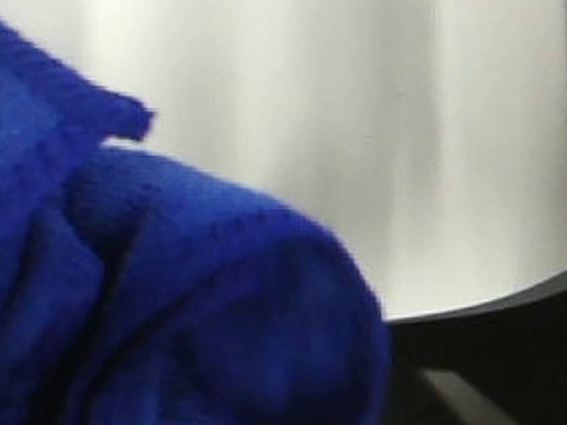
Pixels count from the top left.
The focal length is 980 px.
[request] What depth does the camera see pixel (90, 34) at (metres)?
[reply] 0.228
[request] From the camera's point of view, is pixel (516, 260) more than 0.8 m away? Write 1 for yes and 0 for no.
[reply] 0
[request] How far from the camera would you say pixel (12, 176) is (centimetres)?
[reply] 11.8
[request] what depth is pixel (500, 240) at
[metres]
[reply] 0.379
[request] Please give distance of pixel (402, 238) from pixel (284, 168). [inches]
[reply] 2.5
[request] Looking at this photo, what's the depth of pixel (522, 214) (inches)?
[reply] 15.4
